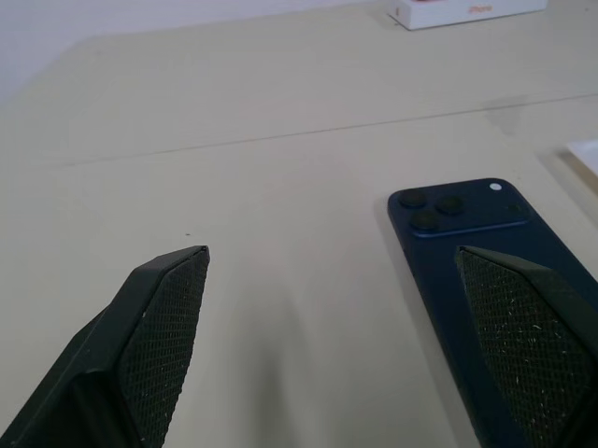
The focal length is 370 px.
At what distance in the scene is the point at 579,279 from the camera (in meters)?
0.167

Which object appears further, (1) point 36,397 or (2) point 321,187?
(2) point 321,187

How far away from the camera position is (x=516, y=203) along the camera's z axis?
20.0 centimetres

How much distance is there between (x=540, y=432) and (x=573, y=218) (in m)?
0.183

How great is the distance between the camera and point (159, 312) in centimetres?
7.0

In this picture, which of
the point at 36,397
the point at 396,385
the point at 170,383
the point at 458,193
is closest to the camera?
the point at 36,397

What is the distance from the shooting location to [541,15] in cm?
45.5

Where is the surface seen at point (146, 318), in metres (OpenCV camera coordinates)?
(-0.027, 0.016, 0.065)

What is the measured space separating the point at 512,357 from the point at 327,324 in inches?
4.01

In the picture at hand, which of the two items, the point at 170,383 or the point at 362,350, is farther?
the point at 362,350

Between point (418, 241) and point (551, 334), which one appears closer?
point (551, 334)

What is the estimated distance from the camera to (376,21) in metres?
0.504

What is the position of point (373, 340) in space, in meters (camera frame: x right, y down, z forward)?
(0.033, 0.051, 0.163)

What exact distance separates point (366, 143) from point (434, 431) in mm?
200

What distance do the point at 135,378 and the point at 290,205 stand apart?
177 mm

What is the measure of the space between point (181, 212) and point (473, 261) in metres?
0.189

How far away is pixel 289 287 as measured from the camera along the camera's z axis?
187 mm

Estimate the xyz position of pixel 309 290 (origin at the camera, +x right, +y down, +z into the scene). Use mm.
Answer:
(5, 33, 185)

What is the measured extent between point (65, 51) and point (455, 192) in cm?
60.2

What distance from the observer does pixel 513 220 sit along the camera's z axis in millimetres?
192

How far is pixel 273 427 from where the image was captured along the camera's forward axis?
14.2 cm

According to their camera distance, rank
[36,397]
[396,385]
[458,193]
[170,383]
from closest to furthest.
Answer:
[36,397], [170,383], [396,385], [458,193]

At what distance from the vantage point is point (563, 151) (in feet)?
0.820
